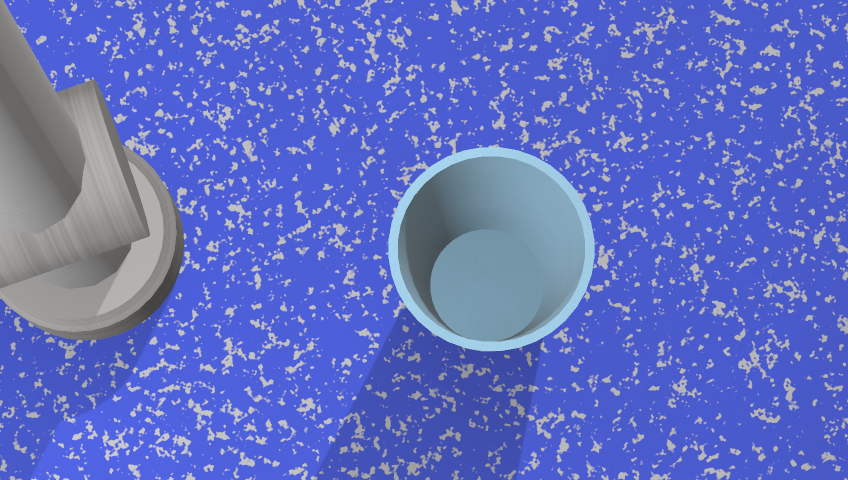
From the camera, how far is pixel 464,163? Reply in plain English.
846 millimeters or so.

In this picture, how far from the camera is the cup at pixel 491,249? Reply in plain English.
The depth is 929 millimeters.

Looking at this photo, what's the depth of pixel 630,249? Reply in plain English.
I'd say 933 millimeters.

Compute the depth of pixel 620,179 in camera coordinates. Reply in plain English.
About 937 millimeters.

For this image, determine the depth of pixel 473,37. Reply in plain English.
945 millimeters or so.

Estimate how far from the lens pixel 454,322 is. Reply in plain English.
Roughly 926 millimeters.

